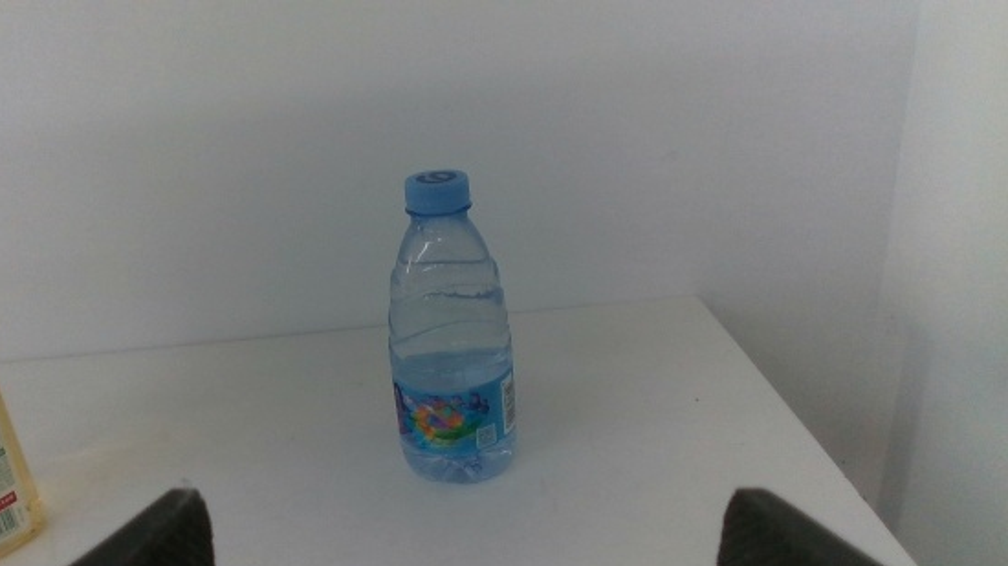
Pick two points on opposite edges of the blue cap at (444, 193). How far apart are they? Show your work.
Physical span ≈ 3.1 cm
Opposite edges: (405, 193), (470, 193)
Span in pixels = 470 - 405 = 65 px
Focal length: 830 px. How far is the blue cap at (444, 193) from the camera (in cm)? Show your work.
Distance from the camera = focal length · physical span / span in pixels = 830 · 3.1 / 65 = 39.6 cm
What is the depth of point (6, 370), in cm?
65.0
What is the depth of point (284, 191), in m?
0.621
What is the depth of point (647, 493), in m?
0.430
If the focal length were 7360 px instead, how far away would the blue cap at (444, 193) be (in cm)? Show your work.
Distance from the camera = focal length · physical span / span in pixels = 7360 · 3.1 / 65 = 351.0 cm
